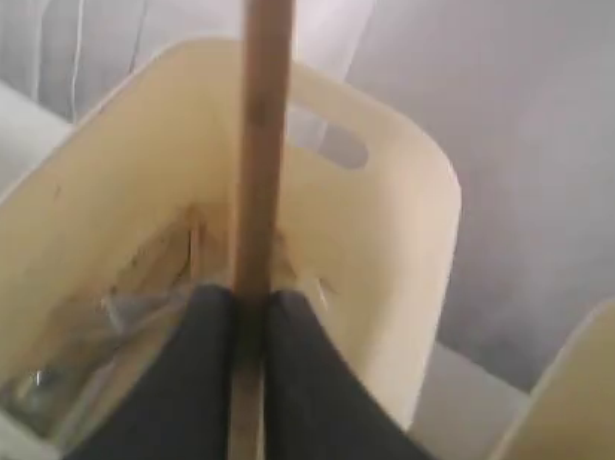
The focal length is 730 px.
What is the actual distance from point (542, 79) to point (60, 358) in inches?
12.40

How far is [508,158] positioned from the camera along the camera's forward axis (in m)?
0.48

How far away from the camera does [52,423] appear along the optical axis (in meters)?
0.37

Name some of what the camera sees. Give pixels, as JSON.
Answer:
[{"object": "wooden chopstick", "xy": [268, 48]}]

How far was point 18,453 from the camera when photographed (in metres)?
0.26

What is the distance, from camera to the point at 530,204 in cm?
49.4

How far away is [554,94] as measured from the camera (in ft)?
1.45

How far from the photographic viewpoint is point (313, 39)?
47.6cm

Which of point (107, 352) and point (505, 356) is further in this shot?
point (505, 356)

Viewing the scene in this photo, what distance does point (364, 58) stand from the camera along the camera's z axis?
471mm

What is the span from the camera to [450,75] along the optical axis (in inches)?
17.99

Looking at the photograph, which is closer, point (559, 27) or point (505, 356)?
point (559, 27)

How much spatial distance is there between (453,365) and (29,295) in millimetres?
270

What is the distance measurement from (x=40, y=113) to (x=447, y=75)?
296 millimetres

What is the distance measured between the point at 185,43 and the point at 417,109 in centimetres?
16.7

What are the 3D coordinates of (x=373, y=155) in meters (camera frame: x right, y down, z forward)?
(0.038, -0.044, 0.432)

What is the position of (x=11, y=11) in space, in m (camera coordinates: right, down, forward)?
(-0.239, -0.176, 0.566)
